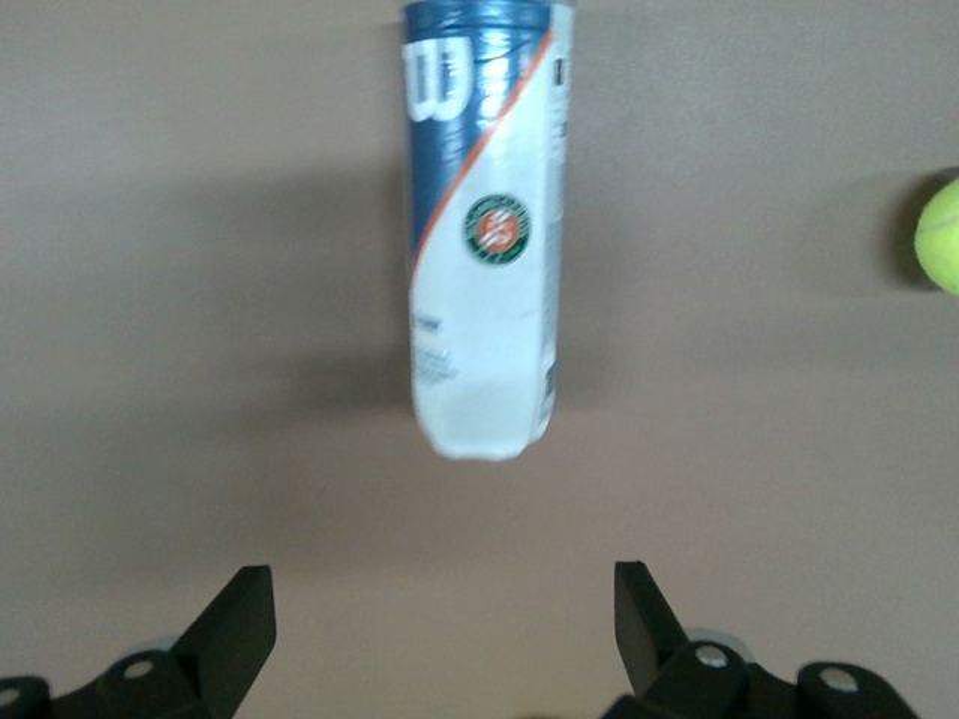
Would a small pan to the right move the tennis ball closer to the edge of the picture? No
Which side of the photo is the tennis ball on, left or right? Right
